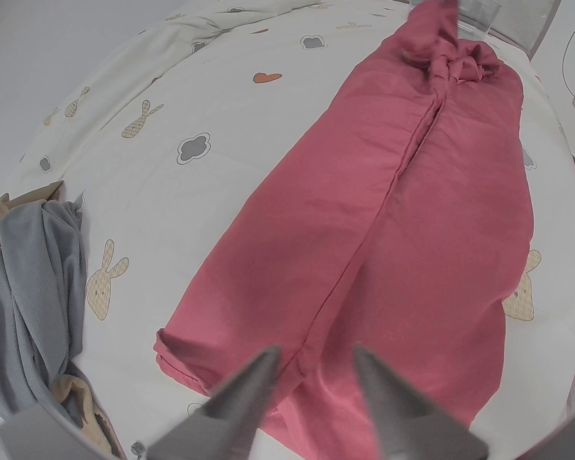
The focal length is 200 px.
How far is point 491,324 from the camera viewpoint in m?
0.080

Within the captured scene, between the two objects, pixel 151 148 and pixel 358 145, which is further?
pixel 151 148

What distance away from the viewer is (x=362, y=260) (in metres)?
0.116

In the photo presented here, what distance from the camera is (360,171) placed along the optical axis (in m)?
0.138

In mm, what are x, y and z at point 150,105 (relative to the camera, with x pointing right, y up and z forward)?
(-248, 223, 294)

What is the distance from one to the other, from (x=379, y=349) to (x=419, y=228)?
83 millimetres

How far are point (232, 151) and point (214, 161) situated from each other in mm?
21

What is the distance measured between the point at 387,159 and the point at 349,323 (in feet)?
0.400

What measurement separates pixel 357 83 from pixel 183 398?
0.351 m

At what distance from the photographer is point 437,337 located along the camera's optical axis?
0.088 meters

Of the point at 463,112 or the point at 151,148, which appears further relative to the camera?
the point at 151,148

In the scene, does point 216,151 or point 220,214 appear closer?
point 220,214

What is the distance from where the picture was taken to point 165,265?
0.166 metres

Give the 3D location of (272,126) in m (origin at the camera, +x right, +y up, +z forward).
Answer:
(-0.018, 0.112, 0.206)

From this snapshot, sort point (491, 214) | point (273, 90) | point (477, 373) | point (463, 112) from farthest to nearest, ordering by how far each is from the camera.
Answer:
1. point (273, 90)
2. point (463, 112)
3. point (491, 214)
4. point (477, 373)

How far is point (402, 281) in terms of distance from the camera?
108 mm

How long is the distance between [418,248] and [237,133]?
0.686 ft

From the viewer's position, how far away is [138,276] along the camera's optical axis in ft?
0.548

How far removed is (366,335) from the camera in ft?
0.335

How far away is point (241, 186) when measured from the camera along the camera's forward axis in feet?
0.594

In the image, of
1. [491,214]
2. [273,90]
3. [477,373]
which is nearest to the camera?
[477,373]

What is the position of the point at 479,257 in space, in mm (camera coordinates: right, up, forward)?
(122, -15, 93)

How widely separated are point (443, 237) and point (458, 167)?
73 millimetres
